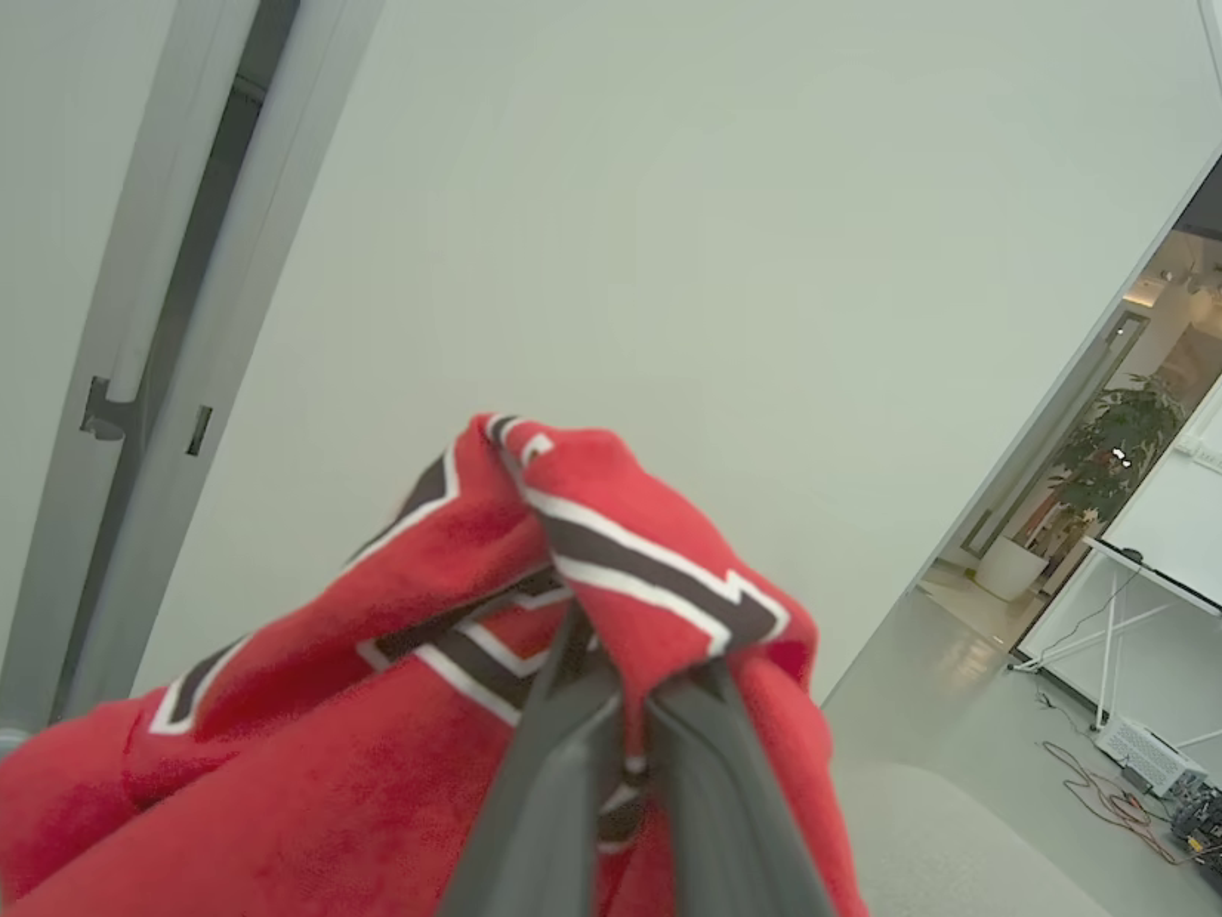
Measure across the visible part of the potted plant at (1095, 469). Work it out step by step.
True span ≈ 139.1 cm
Edges: (1001, 596), (1159, 384)
Span in pixels = √((1159 − 1001)² + (596 − 384)²) = 264 px
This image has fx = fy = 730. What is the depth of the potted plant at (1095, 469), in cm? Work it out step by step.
Distance = focal length × true span / span in pixels = 730 × 139.1 / 264 = 384.6 cm
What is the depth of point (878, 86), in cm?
55.6
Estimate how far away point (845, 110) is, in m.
0.555
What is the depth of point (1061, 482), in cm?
410.1
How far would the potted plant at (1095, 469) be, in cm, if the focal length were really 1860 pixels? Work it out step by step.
Distance = focal length × true span / span in pixels = 1860 × 139.1 / 264 = 980.0 cm
